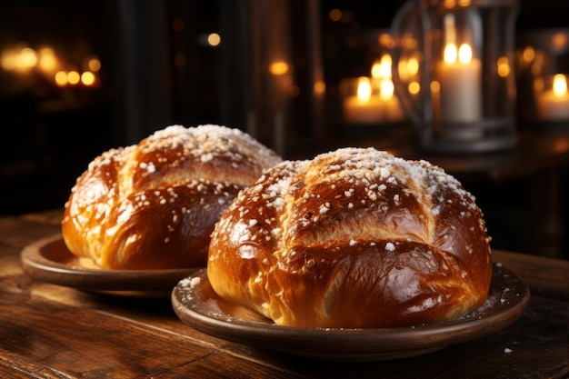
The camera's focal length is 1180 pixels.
Question: How far apart are pixel (138,323) and the golden brown bread roll @ (352,244) in real space, point to point? Measure in m.
Answer: 0.158 metres.

Question: How far apart are the brown ceramic plate @ (346,341) and the lit candle @ (460,85) in real space, point to point? Measure in m.
Answer: 1.030 metres.

Question: How far apart are pixel (321,185) and pixel (270,248) in real space, point to point? Measure in m.
Answer: 0.045 metres.

Question: distance camera the golden brown bread roll @ (352,244)
Measure in m.
Answer: 0.587 metres.

Question: Depth reading at the brown ceramic plate @ (346,341)? Measure in m.
Answer: 0.554 metres.

